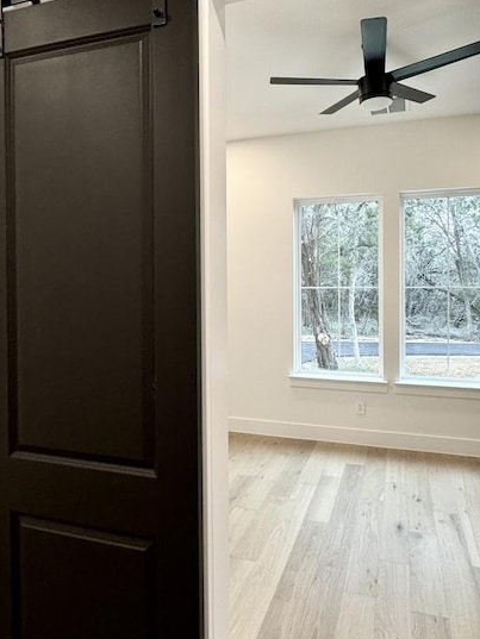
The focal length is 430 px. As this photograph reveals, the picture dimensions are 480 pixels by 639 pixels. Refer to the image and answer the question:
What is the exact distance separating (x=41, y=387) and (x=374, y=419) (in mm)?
3272

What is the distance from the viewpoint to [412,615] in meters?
1.99

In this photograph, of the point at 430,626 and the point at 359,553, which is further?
the point at 359,553

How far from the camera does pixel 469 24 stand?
7.11 feet

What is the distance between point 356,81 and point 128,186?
72.8 inches

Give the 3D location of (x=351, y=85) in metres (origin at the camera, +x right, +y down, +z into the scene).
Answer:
(0.69, -1.44, 2.49)

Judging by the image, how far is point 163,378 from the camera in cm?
123

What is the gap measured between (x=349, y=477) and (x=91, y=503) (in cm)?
252

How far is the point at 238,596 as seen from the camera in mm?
2183

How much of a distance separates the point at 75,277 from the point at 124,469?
0.57 meters

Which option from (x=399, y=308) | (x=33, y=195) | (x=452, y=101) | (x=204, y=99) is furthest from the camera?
(x=399, y=308)

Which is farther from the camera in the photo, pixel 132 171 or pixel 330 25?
pixel 330 25

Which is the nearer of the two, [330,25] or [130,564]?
[130,564]

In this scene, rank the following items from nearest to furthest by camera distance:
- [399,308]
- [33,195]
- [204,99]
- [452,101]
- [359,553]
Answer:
[204,99]
[33,195]
[359,553]
[452,101]
[399,308]

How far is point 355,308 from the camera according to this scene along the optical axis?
418cm

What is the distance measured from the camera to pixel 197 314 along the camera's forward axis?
47.0 inches

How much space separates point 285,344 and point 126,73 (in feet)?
10.9

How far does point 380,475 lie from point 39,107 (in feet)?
10.8

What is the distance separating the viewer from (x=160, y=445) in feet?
4.10

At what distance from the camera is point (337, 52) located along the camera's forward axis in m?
2.58

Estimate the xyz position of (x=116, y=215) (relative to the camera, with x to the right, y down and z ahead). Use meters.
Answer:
(-0.35, -0.30, 1.26)

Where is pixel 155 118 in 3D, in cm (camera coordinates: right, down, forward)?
(-23, -56, 118)

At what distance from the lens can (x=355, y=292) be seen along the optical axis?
415cm
